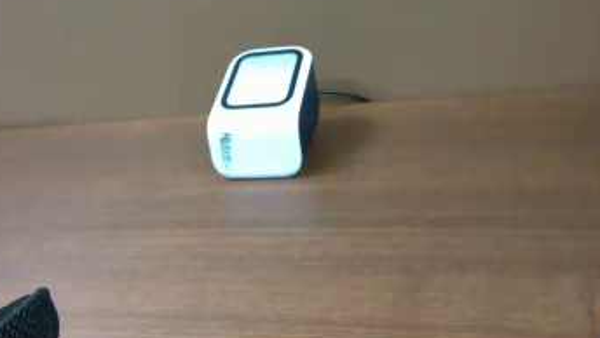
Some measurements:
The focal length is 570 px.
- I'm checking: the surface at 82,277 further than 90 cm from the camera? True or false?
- False.
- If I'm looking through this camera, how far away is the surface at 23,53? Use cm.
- Around 71.4 cm.
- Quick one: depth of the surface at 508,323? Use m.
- Around 0.330 m.
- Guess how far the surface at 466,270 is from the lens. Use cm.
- Around 37.4 cm.
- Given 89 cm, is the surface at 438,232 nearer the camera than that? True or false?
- True.
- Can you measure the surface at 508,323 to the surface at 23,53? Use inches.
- Around 25.5 in.
